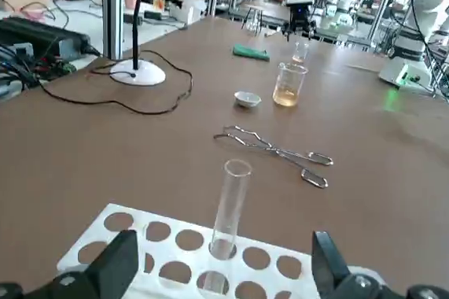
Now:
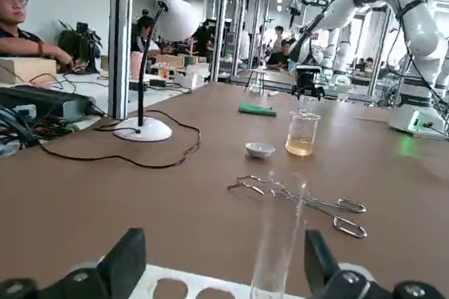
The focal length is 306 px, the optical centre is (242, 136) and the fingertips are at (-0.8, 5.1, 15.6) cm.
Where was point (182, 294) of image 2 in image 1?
[167, 233]
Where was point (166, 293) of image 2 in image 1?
[155, 231]
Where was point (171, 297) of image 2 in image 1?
[159, 234]
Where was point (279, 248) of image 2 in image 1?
[235, 200]
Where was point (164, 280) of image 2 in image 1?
[154, 222]
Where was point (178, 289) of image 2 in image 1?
[164, 229]
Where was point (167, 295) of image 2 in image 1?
[156, 233]
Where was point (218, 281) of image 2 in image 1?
[194, 225]
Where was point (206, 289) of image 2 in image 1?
[184, 230]
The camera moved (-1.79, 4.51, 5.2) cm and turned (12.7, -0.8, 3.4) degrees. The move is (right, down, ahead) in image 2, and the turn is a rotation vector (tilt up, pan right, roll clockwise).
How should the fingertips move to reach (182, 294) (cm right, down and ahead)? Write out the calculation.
Same point in image 1: (167, 233)
Lens distortion: small
Without the rotation = (167, 233) rotated by (-12.7, 0.8, -3.4) degrees = (173, 319)
Parallax in y = 319 − 294 = 25 px
Pixels from centre = 319 − 136 = 183 px
Depth = (focal length × move down − pixels from centre × move ahead) / parallax = (306 × 4.51 − 183 × 5.2) / 25 = (1380.06 − 951.6) / 25 = 428.46 / 25 = 17.1 cm
Right of the camera = (x − centre x) × depth / focal length = (182 − 242) × 17.1 / 306 = -3.4 cm
Down from the camera = (y − centre y) × depth / focal length = (294 − 136) × 17.1 / 306 = 8.8 cm
Offset = (right, down, depth) − fingertips = (-3.4, 8.8, 17.1) − (-0.8, 5.1, 15.6) = (-2.6, 3.7, 1.5) cm
Between the fingers? no
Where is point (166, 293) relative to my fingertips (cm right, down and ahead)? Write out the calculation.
Same point in image 1: (155, 231)
Lens distortion: small
Without the rotation = (155, 231) rotated by (-12.7, 0.8, -3.4) degrees = (159, 317)
Parallax in y = 317 − 293 = 24 px
Pixels from centre = 317 − 136 = 181 px
Depth = (focal length × move down − pixels from centre × move ahead) / parallax = (306 × 4.51 − 181 × 5.2) / 24 = (1380.06 − 941.2) / 24 = 438.86 / 24 = 18.3 cm
Right of the camera = (x − centre x) × depth / focal length = (166 − 242) × 18.3 / 306 = -4.5 cm
Down from the camera = (y − centre y) × depth / focal length = (293 − 136) × 18.3 / 306 = 9.4 cm
Offset = (right, down, depth) − fingertips = (-4.5, 9.4, 18.3) − (-0.8, 5.1, 15.6) = (-3.7, 4.3, 2.7) cm
Between the fingers? no
